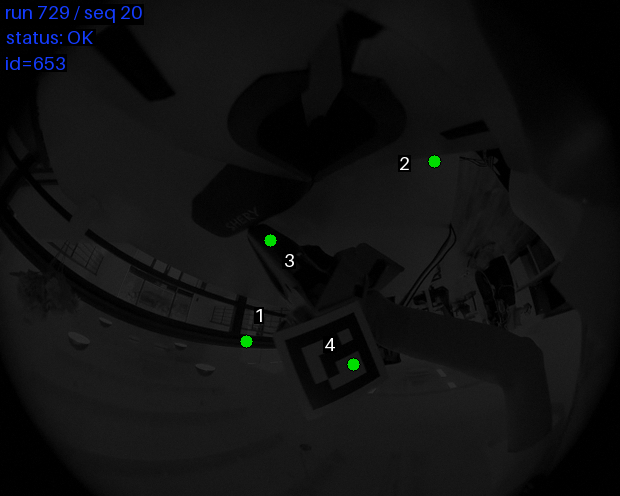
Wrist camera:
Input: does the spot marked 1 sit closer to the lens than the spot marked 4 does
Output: no
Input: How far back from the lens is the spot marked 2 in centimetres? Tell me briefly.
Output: Somewhere near 11.5 cm.
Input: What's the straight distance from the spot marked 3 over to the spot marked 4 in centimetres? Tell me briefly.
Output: It's about 13.1 cm.
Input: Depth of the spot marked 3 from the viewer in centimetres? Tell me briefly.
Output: Looks like 15.0 cm.
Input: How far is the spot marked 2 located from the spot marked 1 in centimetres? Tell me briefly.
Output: My estimate is 98.1 cm.
